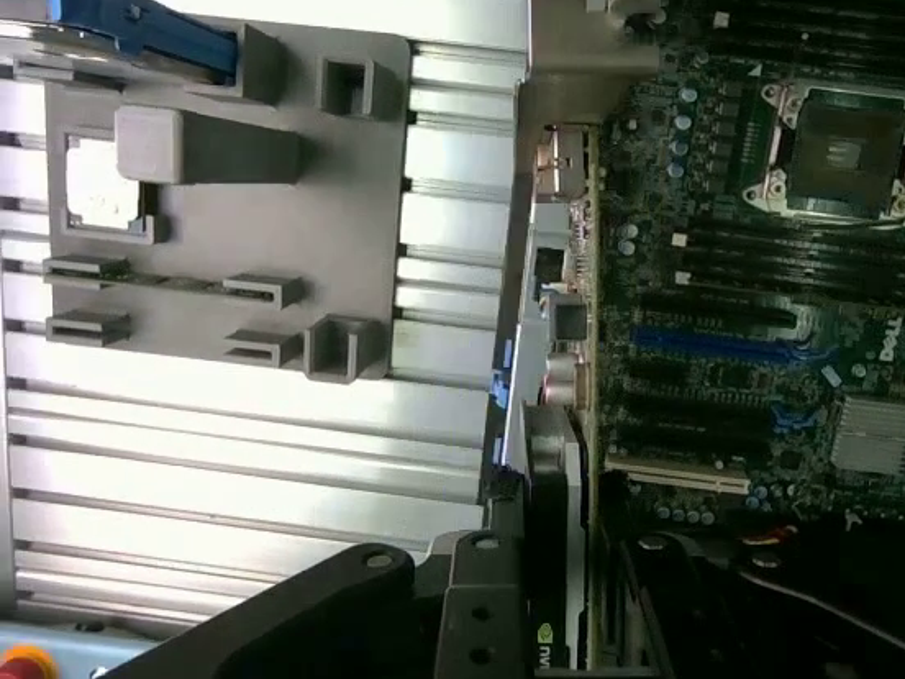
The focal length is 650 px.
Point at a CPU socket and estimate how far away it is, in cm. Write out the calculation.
Pixel: (846, 140)
Edges: (830, 220), (848, 85)
Size in pixels = sqrt((848 - 830)^2 + (220 - 85)^2) = 136 px
Actual size: about 7.4 cm
Distance = focal length * actual size / size in pixels = 650 * 7.4 / 136 = 35.4 cm
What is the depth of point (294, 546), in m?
0.44
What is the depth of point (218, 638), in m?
0.08
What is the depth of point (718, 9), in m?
0.34
